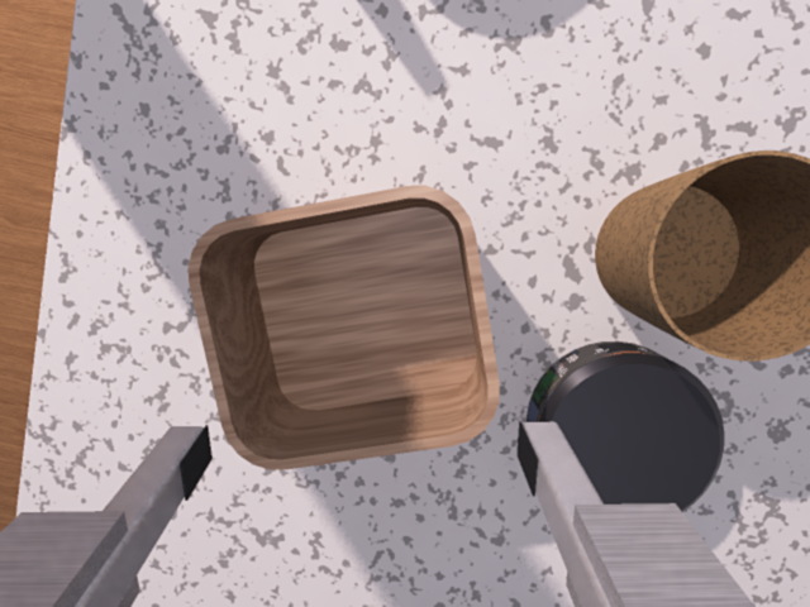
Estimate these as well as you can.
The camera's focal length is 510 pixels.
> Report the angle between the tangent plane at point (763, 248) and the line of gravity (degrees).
3
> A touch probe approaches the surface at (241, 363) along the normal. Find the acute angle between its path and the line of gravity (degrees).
90
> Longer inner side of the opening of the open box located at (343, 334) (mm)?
106
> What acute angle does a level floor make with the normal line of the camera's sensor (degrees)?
82
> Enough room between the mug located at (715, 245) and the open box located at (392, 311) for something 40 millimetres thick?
Yes.
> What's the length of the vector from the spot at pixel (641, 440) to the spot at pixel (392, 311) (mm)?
131
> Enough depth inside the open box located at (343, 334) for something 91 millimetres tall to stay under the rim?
No.
